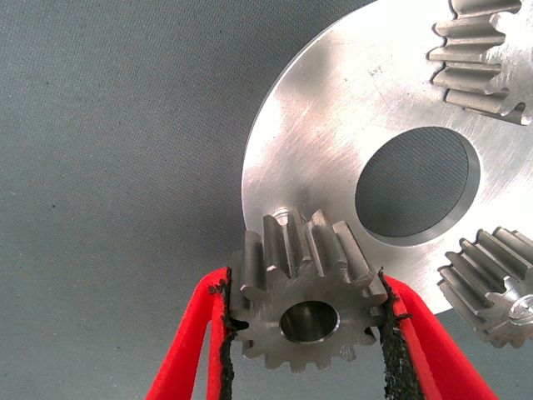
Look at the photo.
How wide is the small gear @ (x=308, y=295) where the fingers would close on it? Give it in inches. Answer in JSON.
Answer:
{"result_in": 1.5}
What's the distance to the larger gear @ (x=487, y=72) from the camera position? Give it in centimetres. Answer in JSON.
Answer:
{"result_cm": 8.5}
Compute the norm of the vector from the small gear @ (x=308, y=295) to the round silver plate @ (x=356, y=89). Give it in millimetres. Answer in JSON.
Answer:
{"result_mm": 66}
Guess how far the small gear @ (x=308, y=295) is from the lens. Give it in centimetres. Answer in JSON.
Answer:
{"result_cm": 8.0}
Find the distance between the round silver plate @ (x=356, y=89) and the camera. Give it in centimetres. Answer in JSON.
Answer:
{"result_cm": 10.4}
